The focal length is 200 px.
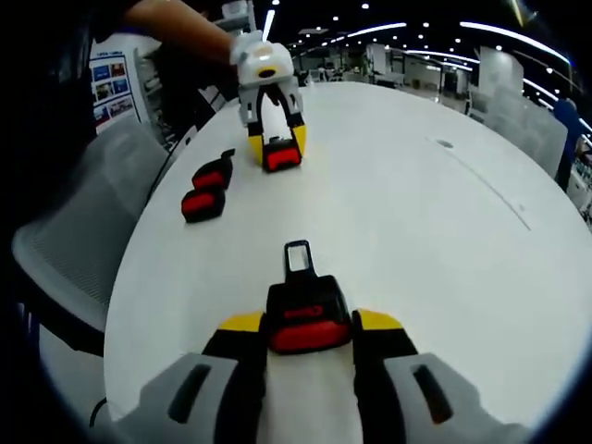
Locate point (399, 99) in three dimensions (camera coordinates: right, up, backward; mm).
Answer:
(449, 594, -686)

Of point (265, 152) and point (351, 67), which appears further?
point (351, 67)

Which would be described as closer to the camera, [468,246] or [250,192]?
[468,246]

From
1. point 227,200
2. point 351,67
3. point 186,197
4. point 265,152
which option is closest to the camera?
point 186,197

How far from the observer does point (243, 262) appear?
0.165 meters

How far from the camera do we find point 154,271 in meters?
0.165

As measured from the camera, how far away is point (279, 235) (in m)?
0.182

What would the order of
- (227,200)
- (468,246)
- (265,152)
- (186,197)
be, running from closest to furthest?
(468,246)
(186,197)
(227,200)
(265,152)

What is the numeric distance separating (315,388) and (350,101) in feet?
2.613

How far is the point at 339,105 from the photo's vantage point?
0.553m

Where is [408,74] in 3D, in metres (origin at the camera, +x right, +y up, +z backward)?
(3.051, 4.410, -3.714)

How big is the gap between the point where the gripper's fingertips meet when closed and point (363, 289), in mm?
45

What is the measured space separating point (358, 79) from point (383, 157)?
18.191 feet

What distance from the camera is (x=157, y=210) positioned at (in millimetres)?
246

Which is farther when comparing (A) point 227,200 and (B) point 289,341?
(A) point 227,200

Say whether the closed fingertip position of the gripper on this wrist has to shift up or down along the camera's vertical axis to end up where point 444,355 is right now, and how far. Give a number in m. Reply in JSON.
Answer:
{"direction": "down", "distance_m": 0.028}

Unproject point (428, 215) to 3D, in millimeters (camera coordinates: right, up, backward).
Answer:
(135, 13, -179)

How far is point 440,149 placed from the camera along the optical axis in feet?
0.956

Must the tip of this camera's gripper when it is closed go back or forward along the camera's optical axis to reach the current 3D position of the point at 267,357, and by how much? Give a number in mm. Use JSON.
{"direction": "back", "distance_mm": 18}

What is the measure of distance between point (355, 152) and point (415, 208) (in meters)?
0.148

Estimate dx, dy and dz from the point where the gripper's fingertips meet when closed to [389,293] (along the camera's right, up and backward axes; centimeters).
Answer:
(6.1, 1.2, -0.4)

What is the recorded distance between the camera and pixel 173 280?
0.156 m

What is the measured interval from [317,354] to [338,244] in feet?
0.306

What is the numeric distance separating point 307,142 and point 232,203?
0.187 metres

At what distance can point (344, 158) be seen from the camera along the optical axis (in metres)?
0.276

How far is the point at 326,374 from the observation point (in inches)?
3.79
